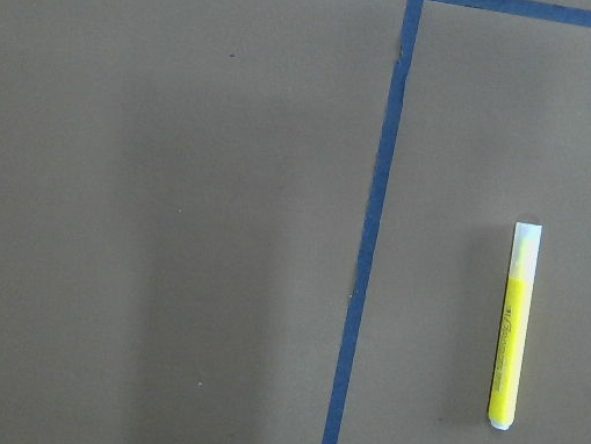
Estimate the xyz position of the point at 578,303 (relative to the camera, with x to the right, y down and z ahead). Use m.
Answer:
(0.183, 0.053, 0.338)

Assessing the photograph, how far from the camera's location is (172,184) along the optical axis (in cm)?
35.9

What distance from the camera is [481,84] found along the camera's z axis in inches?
13.14

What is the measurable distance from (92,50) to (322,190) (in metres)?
0.176

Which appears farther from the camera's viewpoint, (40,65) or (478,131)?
(40,65)

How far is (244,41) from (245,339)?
19.6 cm

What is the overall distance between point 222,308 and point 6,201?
162mm

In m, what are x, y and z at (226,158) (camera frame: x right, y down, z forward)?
(-0.045, -0.042, 0.354)

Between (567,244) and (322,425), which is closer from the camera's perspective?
(567,244)

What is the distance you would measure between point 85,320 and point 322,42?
243 millimetres

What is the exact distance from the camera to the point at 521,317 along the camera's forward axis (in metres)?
0.337

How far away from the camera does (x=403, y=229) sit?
34.6cm

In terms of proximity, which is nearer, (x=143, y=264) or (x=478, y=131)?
(x=478, y=131)

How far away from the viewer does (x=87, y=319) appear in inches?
14.66

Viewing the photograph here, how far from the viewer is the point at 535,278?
34.0cm

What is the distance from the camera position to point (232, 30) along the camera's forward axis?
0.347 m

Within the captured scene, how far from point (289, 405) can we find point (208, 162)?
17.0 centimetres

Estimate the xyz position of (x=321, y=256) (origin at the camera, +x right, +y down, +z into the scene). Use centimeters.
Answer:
(1.7, 2.3, 35.3)

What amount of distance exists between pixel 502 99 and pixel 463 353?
6.56 inches

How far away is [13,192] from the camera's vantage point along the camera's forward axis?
371 mm

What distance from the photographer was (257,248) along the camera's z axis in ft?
1.171
